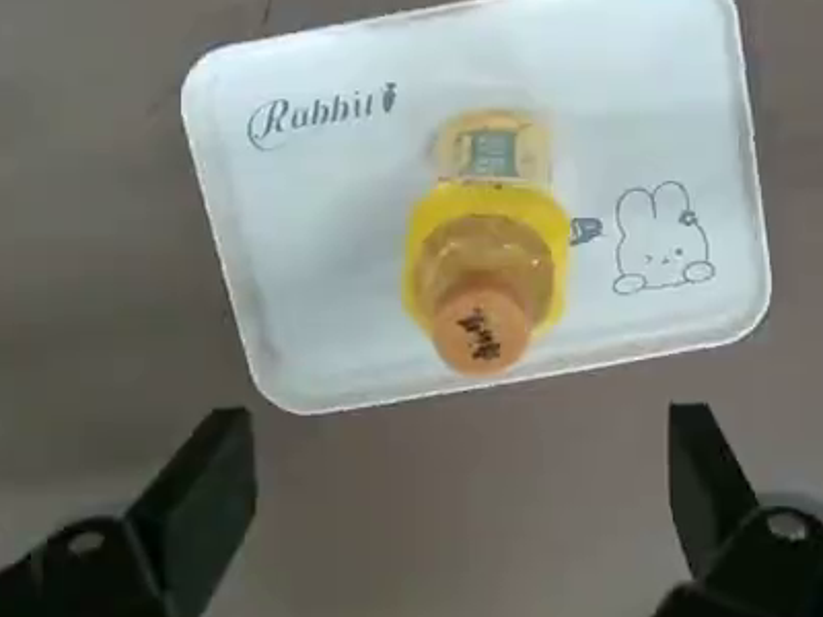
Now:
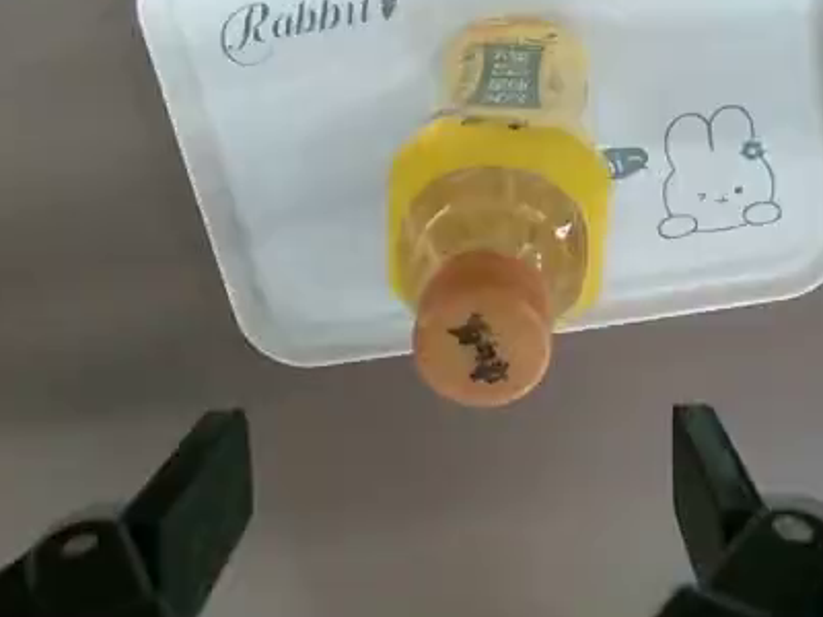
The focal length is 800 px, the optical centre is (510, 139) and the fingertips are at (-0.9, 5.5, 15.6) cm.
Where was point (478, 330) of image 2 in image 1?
[478, 321]
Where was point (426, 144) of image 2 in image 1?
[431, 200]
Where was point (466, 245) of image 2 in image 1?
[466, 267]
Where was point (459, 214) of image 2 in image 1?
[459, 249]
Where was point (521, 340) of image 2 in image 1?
[509, 328]
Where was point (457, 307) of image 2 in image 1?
[463, 304]
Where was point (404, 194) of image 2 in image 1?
[417, 236]
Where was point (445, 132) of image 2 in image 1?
[445, 191]
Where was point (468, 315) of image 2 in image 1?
[471, 310]
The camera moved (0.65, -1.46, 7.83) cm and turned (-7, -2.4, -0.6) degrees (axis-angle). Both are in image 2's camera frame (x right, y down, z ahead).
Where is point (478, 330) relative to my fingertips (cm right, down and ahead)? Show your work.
Same point in image 1: (478, 321)
Lens distortion: small
Corrected for the turn = (478, 321) rotated by (7, 2.4, 0.6) degrees = (511, 220)
Disparity in y = 220 - 330 = -110 px
Pixels from centre = 220 - 139 = 81 px
Depth = (focal length × move down - pixels from centre × move ahead) / disparity = (800 × (-1.46) - 81 × 7.83) / (-110) = (-1168 - 634.23) / (-110) = -1802.23 / (-110) = 16.4 cm
Right of the camera = (x - centre x) × depth / focal length = (478 - 510) × 16.4 / 800 = -0.7 cm
Down from the camera = (y - centre y) × depth / focal length = (330 - 139) × 16.4 / 800 = 3.9 cm
Offset = (right, down, depth) - fingertips = (-0.7, 3.9, 16.4) - (-0.9, 5.5, 15.6) = (0.2, -1.6, 0.8) cm
Is that point where the fingertips would close? maybe
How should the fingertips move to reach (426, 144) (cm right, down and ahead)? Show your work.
Same point in image 1: (431, 200)
Lens distortion: small
Corrected for the turn = (431, 200) rotated by (7, 2.4, 0.6) degrees = (465, 101)
Disparity in y = 101 - 144 = -43 px
Pixels from centre = 101 - 139 = -38 px
Depth = (focal length × move down - pixels from centre × move ahead) / disparity = (800 × (-1.46) - (-38) × 7.83) / (-43) = (-1168 - (-297.54)) / (-43) = -870.46 / (-43) = 20.2 cm
Right of the camera = (x - centre x) × depth / focal length = (426 - 510) × 20.2 / 800 = -2.1 cm
Down from the camera = (y - centre y) × depth / focal length = (144 - 139) × 20.2 / 800 = 0.1 cm
Offset = (right, down, depth) - fingertips = (-2.1, 0.1, 20.2) - (-0.9, 5.5, 15.6) = (-1.2, -5.4, 4.6) cm
Is that point where the fingertips would close? no
